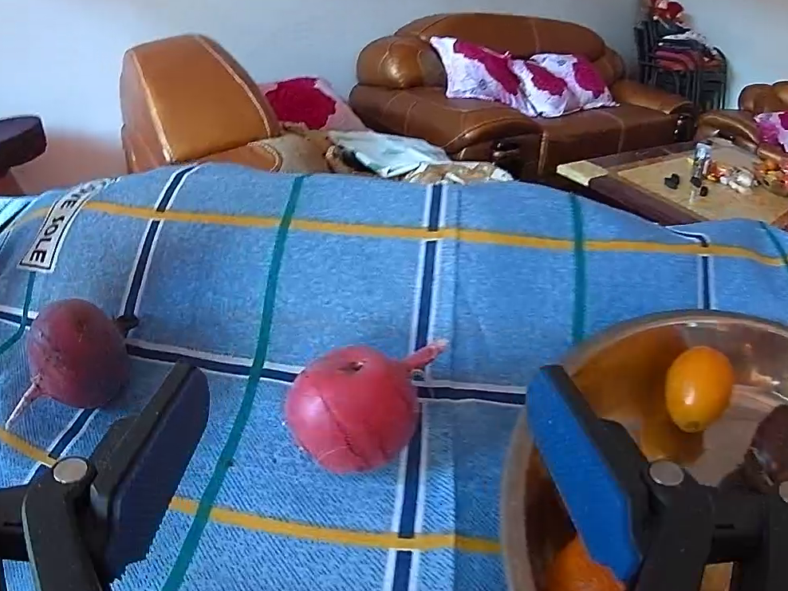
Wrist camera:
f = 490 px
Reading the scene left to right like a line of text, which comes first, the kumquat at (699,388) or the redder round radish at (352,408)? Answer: the redder round radish
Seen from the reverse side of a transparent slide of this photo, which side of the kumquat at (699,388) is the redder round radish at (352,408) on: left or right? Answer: right
